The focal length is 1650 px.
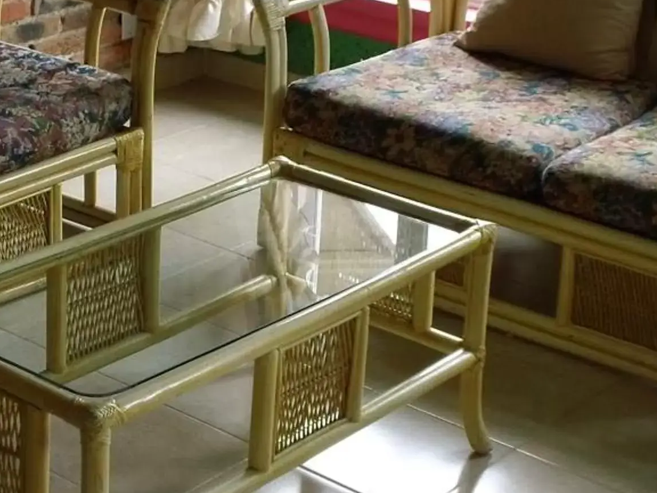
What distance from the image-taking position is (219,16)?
4.60 meters

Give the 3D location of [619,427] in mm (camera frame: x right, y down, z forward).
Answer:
(542, 337, 3146)

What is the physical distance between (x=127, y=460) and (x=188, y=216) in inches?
17.6

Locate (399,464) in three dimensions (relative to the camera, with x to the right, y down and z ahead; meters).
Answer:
(0.12, 0.39, 2.96)

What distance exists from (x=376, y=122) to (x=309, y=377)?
1.09 metres

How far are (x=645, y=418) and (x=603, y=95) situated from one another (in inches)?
31.8

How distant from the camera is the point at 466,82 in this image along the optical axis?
3694mm

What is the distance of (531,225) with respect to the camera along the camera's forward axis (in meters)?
3.32

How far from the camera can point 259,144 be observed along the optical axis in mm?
4490

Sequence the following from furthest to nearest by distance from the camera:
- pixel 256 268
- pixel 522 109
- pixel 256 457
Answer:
pixel 522 109 → pixel 256 268 → pixel 256 457

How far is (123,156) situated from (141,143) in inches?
2.2

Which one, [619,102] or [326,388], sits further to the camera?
[619,102]

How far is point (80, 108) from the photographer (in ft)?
11.3

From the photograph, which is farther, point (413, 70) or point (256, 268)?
point (413, 70)

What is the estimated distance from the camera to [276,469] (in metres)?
2.49

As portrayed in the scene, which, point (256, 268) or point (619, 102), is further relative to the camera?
point (619, 102)

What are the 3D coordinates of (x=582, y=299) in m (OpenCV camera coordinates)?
(0.50, 0.10, 3.33)

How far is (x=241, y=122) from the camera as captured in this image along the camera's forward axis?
15.4ft

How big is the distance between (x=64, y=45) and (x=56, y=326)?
6.86 ft

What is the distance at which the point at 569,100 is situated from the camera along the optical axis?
3.61 metres

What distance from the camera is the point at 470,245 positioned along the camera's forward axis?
111 inches

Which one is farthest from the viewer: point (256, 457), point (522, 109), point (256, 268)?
point (522, 109)

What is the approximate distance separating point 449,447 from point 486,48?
3.89 ft
